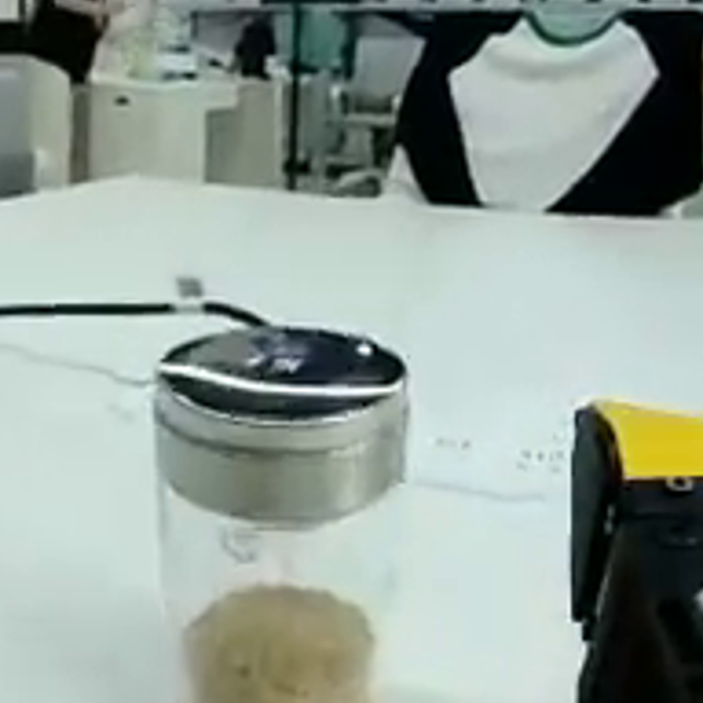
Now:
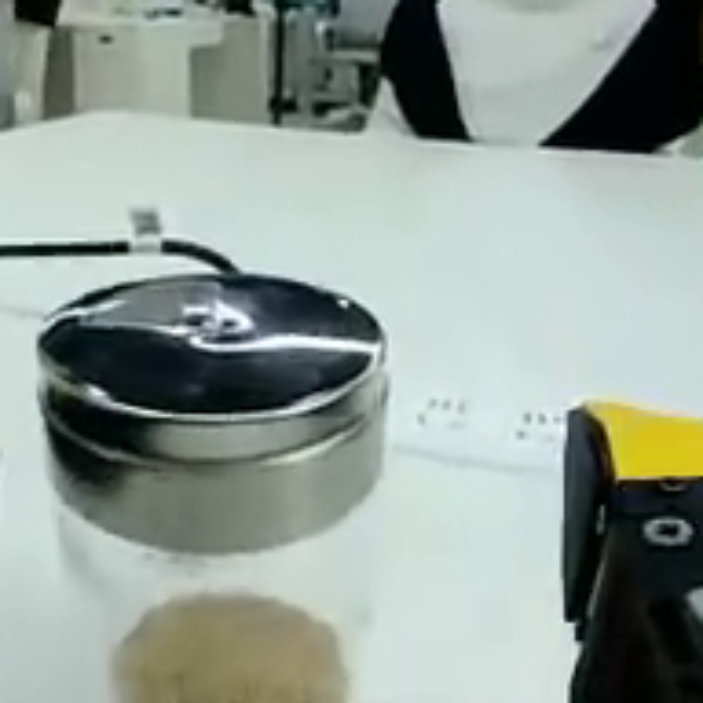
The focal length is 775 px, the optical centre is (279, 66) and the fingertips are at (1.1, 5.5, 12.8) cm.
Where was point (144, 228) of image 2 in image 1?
[188, 292]
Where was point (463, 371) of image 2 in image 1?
[469, 413]
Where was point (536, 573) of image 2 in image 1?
[538, 587]
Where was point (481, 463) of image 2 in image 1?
[484, 492]
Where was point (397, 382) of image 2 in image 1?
[415, 411]
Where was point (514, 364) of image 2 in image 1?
[516, 407]
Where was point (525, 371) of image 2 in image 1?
[527, 413]
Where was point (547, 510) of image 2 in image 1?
[550, 524]
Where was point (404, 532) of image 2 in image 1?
[418, 548]
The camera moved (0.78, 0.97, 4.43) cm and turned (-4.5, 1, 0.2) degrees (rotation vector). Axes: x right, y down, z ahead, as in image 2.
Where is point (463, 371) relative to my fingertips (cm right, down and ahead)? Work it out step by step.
Match in image 1: (469, 413)
Lens distortion: too large to triangulate
Depth ≈ 33.3 cm
Right of the camera ≈ 8.5 cm
Down from the camera ≈ 14.2 cm
Offset = (right, down, depth) - fingertips = (8.5, 14.2, 33.3) - (1.1, 5.5, 12.8) = (7.4, 8.7, 20.5) cm
If I closed now, would that point be between the fingertips? no
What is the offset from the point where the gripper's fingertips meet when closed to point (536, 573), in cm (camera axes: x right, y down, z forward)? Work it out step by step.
Match in image 1: (538, 587)
Lens distortion: too large to triangulate
Depth ≈ 19.2 cm
Right of the camera ≈ 7.9 cm
Down from the camera ≈ 15.7 cm
Offset = (right, down, depth) - fingertips = (7.9, 15.7, 19.2) - (1.1, 5.5, 12.8) = (6.8, 10.2, 6.4) cm
If I closed now, would that point be between the fingertips? no
